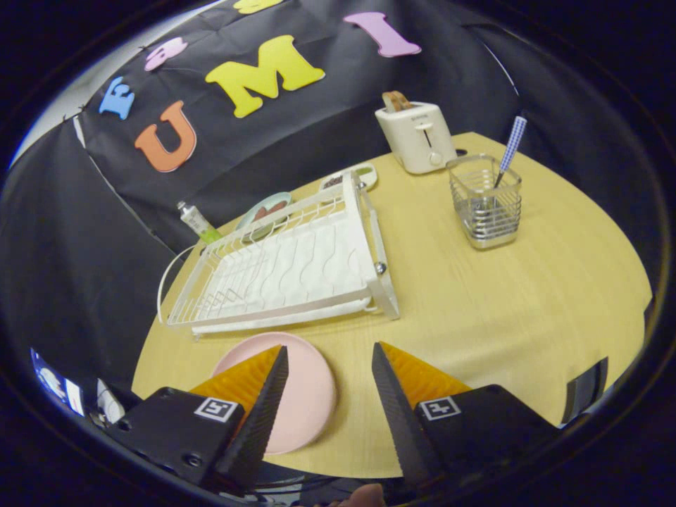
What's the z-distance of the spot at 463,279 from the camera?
Roughly 244 millimetres.
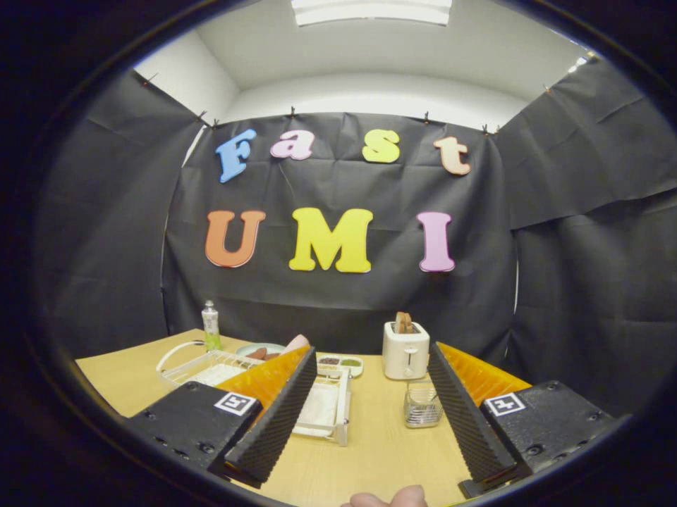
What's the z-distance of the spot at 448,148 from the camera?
Roughly 981 millimetres.
